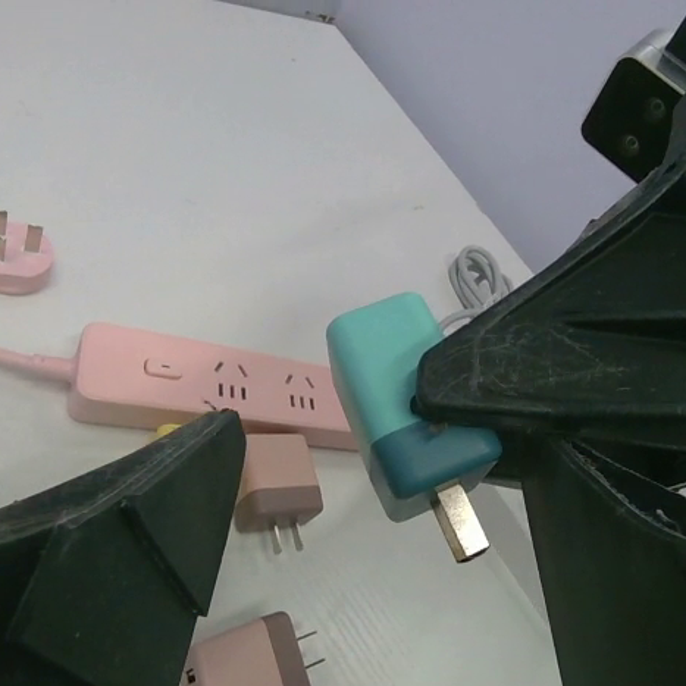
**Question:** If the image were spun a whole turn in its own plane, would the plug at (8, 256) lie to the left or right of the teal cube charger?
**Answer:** Left.

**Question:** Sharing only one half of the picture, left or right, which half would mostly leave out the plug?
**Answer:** Right.

